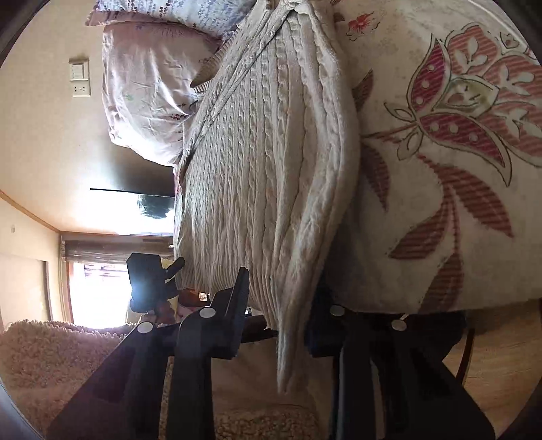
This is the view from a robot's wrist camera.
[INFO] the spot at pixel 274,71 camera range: 14 cm.
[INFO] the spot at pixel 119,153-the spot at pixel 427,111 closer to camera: The spot at pixel 427,111.
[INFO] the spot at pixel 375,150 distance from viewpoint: 8 cm.
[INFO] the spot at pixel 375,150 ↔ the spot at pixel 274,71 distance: 12 cm.
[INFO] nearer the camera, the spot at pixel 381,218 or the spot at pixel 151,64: The spot at pixel 381,218.
